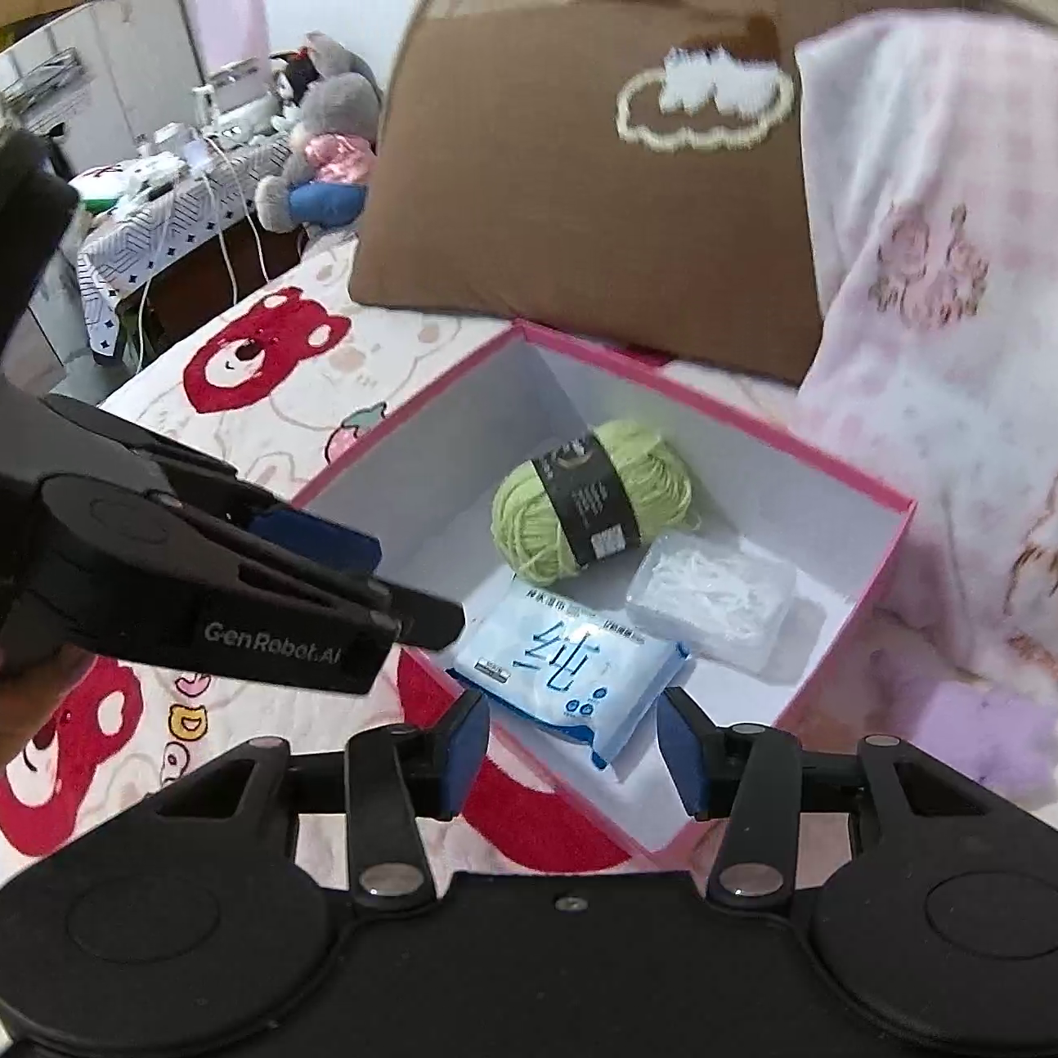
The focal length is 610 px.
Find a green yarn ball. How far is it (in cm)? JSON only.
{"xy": [587, 495], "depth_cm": 35.0}
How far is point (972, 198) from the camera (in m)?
0.22
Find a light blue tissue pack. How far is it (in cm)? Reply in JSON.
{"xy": [575, 663], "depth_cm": 34.1}
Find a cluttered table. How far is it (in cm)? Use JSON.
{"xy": [166, 205], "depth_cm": 86.8}
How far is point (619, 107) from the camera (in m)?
0.38
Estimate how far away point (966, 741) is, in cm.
25.4
